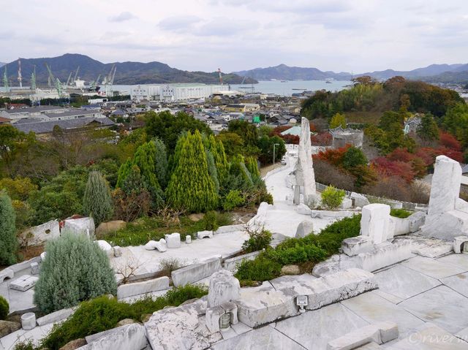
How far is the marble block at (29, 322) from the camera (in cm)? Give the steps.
Edges: (28, 312), (28, 330)
Real span ≈ 28.9 cm
Apparent span = 330 − 312 = 18 px
Focal length ≈ 370 px
Distance from the camera = focal length × real span / apparent span = 370 × 28.9 / 18 = 594.1 cm
